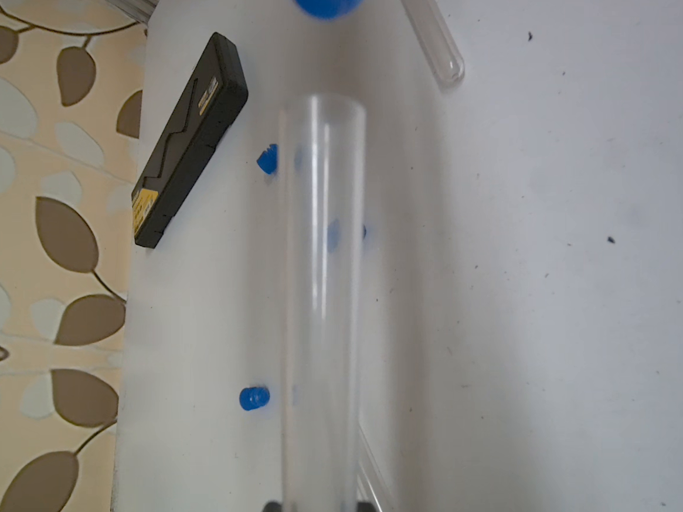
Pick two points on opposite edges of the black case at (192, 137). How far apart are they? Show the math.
True size ≈ 24.9 cm
Edge pixels: (137, 244), (237, 52)
Size in the image = sqrt((237 - 137)^2 + (244 - 52)^2) = 216 px
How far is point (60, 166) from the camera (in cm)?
59.1
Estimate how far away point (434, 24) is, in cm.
22.8
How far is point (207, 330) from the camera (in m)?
0.385
